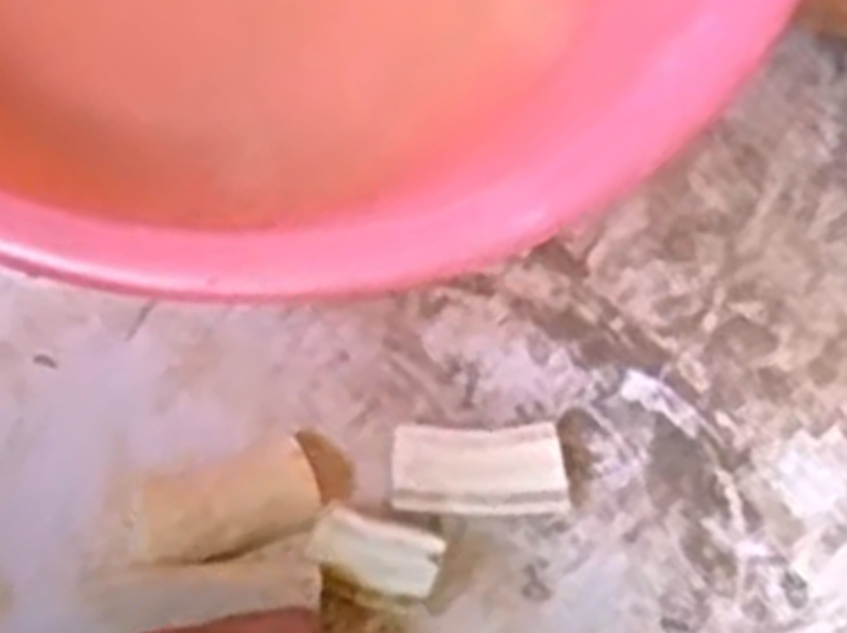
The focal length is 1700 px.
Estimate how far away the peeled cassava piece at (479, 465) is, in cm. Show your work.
Opposite edges: (389, 473), (567, 469)
Actual span: about 5.9 cm
Apparent span = sqrt((567 - 389)^2 + (473 - 469)^2) = 178 px
Depth = focal length * actual span / apparent span = 1700 * 5.9 / 178 = 56.3 cm
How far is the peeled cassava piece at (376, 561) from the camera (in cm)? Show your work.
Opposite edges: (308, 537), (440, 574)
Actual span: about 4.4 cm
Apparent span = sqrt((440 - 308)^2 + (574 - 537)^2) = 137 px
Depth = focal length * actual span / apparent span = 1700 * 4.4 / 137 = 54.6 cm
